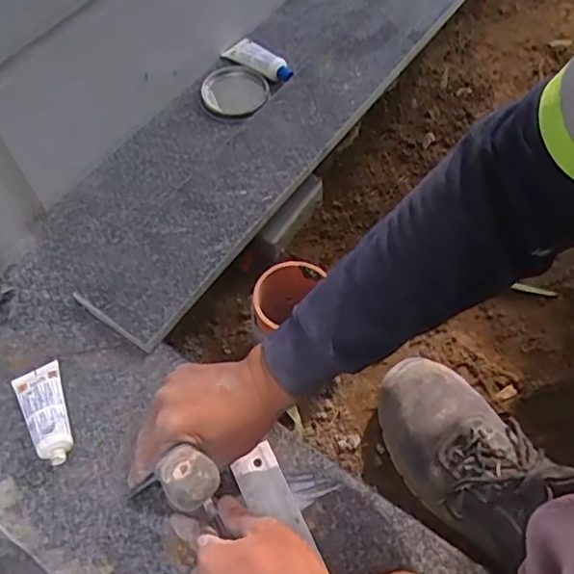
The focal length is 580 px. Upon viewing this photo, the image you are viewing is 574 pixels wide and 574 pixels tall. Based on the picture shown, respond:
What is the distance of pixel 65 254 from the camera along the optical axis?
64.2 centimetres

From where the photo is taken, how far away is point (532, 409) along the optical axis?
651 mm

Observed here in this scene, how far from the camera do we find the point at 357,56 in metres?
0.778

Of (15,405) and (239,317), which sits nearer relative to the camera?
(15,405)

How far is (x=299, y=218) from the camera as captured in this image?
2.441 ft

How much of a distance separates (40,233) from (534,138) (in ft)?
1.747

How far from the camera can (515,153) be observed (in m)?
0.342

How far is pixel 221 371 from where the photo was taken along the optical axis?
18.35 inches

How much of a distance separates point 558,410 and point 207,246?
42.9 centimetres

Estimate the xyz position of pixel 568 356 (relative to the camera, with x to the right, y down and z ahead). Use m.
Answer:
(0.328, 0.081, 0.676)

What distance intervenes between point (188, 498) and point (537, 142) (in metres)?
0.286

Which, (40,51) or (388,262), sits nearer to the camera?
(388,262)

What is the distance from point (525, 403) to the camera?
0.654 m

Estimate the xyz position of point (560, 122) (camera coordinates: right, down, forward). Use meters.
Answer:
(0.150, -0.090, 0.320)

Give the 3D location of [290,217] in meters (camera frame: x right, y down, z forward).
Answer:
(0.004, -0.086, 0.717)

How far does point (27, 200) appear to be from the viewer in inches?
25.55

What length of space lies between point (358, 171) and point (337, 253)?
0.456 feet

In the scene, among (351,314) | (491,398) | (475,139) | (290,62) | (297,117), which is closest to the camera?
(475,139)

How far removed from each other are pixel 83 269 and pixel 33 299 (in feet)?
0.195

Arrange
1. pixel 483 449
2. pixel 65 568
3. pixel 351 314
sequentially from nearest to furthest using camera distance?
pixel 351 314 → pixel 65 568 → pixel 483 449

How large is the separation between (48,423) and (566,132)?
46.7cm

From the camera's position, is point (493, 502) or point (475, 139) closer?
point (475, 139)

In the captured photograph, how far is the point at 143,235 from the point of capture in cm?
62.9
